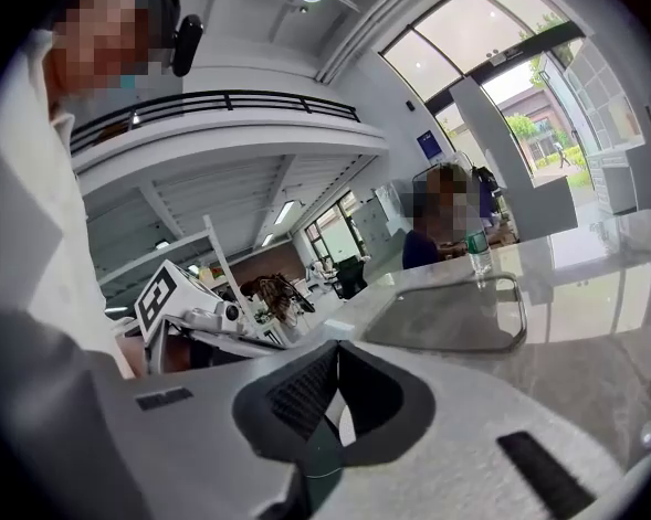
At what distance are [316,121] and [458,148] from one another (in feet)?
8.123

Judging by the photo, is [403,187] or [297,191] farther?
[297,191]

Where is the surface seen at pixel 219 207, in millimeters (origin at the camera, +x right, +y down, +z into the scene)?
(-2033, -995, 2830)

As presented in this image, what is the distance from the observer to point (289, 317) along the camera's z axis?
2.287m

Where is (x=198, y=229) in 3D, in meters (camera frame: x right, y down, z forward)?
(-2.726, -0.644, 3.092)

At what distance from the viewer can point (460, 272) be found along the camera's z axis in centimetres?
44.6

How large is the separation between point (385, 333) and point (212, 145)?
2063mm

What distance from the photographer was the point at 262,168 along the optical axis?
7.993ft

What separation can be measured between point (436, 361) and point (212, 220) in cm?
399.6

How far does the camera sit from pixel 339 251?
518.1 centimetres

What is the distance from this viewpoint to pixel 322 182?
4.006 m

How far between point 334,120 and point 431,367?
307.6 cm

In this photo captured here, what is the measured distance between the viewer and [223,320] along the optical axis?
0.159 m

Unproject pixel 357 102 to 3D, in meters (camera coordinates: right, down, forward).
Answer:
(0.658, -3.574, 2.840)

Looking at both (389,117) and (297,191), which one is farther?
(297,191)

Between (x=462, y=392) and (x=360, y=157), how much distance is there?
4.149 meters

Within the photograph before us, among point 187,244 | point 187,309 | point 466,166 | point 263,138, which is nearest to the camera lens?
point 187,309

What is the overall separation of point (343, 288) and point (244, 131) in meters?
2.626

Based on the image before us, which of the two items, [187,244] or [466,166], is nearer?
[187,244]

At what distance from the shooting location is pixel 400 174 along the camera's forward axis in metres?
2.900

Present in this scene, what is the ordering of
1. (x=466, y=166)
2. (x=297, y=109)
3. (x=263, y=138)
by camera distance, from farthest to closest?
(x=297, y=109), (x=466, y=166), (x=263, y=138)

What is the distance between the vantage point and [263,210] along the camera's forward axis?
378.1cm

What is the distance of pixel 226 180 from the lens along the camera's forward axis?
2274 millimetres
